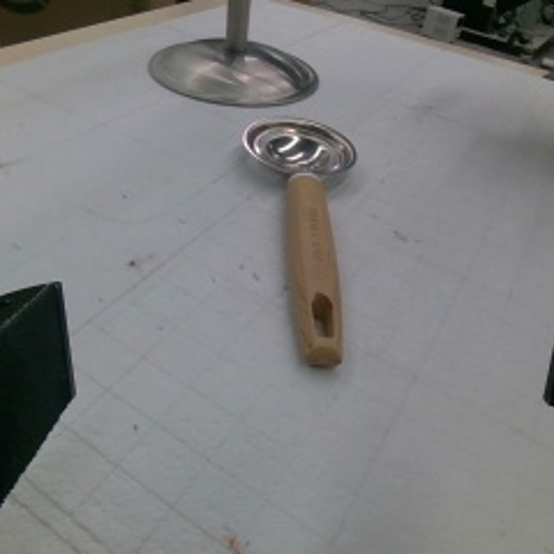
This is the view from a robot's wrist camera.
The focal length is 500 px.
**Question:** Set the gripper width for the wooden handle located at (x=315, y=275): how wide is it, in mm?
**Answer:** Approximately 20 millimeters.

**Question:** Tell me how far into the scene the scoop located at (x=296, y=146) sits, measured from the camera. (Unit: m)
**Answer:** Estimated at 0.333 meters.

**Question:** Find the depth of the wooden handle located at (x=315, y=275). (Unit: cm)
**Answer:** About 22.6 centimeters.

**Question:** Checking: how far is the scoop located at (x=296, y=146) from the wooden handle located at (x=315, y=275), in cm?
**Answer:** Roughly 13.8 centimeters in a straight line.

